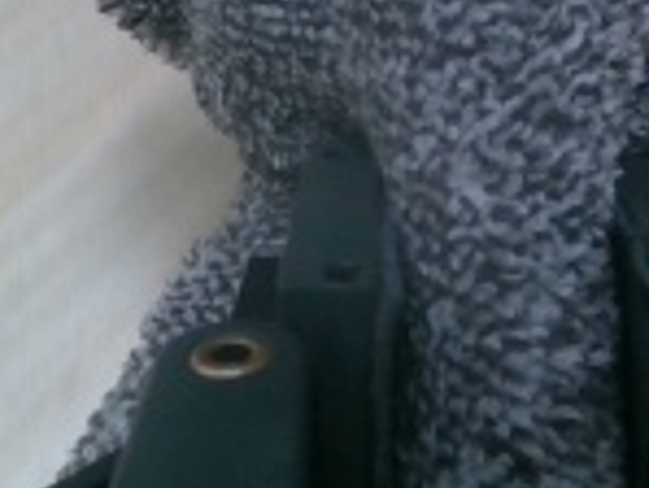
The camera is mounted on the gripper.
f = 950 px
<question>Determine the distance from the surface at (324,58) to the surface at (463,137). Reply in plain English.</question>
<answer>The distance is about 2.1cm.</answer>
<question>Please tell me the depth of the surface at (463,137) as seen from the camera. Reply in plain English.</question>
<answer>About 8.0cm from the camera.</answer>
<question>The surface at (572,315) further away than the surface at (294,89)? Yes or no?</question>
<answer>No</answer>
